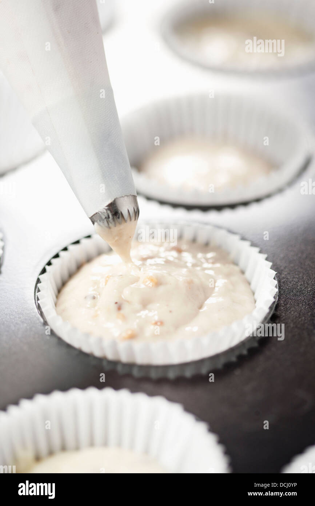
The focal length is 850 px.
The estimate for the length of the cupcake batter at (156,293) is 0.056 m.
